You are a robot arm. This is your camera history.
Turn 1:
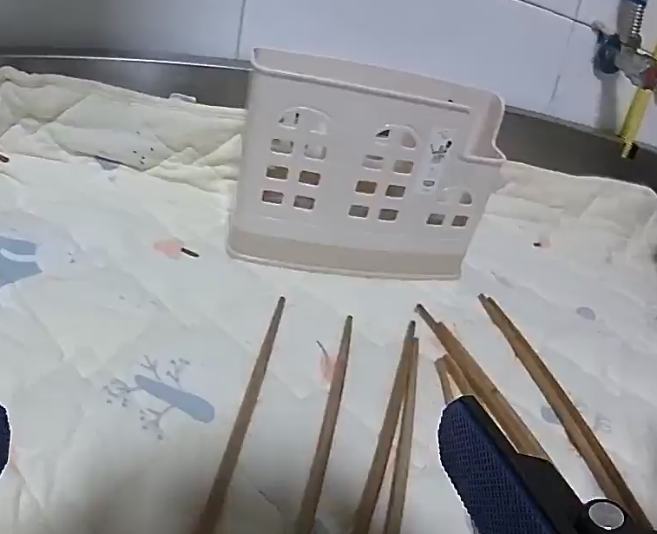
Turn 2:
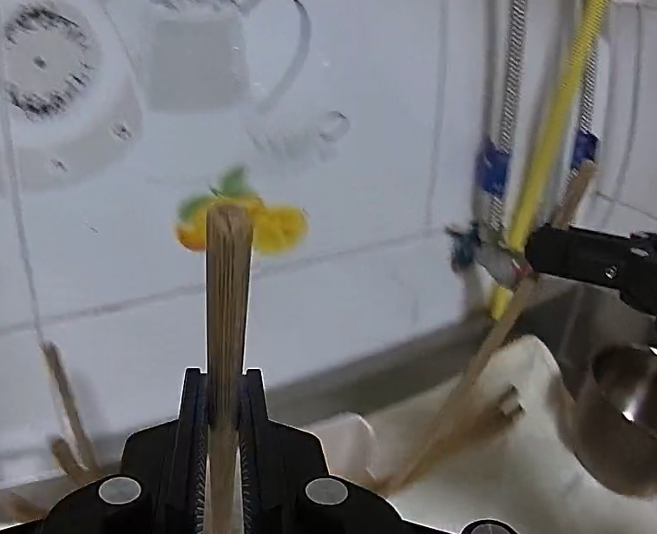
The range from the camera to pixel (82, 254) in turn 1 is 34.0cm.
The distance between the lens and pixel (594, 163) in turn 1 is 54.7cm.
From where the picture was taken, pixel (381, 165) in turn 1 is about 35.5cm away.
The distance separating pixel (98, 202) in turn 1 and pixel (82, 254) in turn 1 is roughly 6.1cm.
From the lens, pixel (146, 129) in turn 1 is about 39.1cm away.
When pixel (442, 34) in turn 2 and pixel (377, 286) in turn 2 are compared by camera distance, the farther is pixel (377, 286) in turn 2.
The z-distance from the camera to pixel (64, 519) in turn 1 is 19.6cm.
